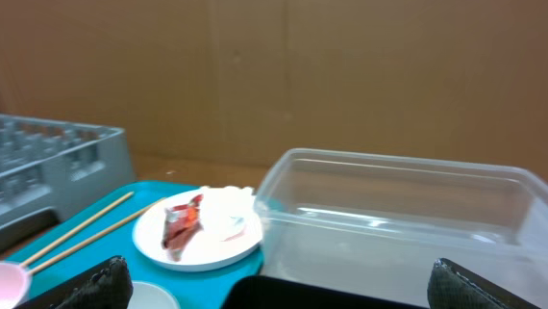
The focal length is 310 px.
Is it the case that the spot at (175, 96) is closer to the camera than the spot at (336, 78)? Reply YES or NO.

NO.

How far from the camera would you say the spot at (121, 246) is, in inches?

~16.6 inches.

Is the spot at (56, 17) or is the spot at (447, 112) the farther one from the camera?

The spot at (56, 17).

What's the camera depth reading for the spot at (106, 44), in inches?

~26.7 inches.

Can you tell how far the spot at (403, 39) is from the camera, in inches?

~20.3 inches.

